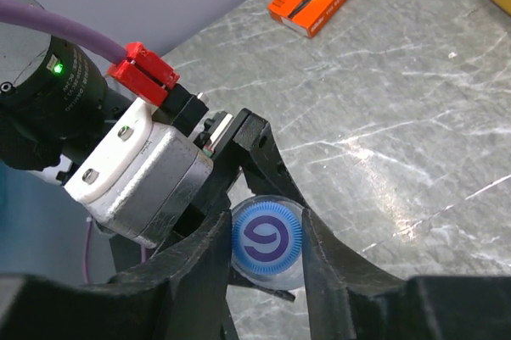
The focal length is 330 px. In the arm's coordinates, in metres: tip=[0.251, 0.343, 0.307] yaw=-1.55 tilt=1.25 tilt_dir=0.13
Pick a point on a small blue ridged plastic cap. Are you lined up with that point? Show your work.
Small blue ridged plastic cap: at (268, 217)
Where the gripper would land if lowered vertically: (266, 218)
Offset right in the picture ≈ 0.004 m
Offset up in the picture ≈ -0.002 m
Picture right, in the arm's axes = (cos(yaw), sin(yaw)) = (cos(-1.55), sin(-1.55)) = (0.021, -1.000)
Picture up, in the arm's axes = (-sin(yaw), cos(yaw)) = (1.000, 0.021)
Move = offset right × picture right + offset up × picture up = 0.004 × (0.021, -1.000) + (-0.002) × (1.000, 0.021) = (-0.002, -0.004) m
Target = tip + move = (0.251, 0.343) + (-0.002, -0.004) = (0.249, 0.339) m
Length of the move = √((-0.002)² + (-0.004)²) = 0.004 m
Lined up (within 0.02 m)? 0.004 < 0.02, so yes
